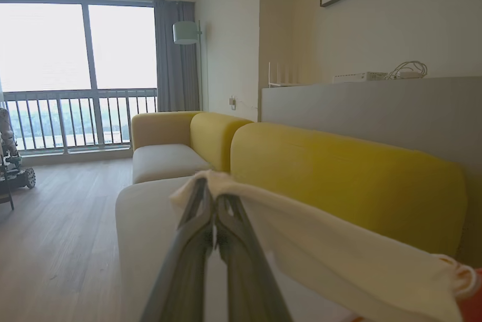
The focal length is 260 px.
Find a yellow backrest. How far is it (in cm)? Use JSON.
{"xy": [386, 187], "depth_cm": 64.4}
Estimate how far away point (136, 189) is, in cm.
141.3
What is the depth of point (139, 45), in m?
3.59
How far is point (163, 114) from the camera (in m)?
2.80
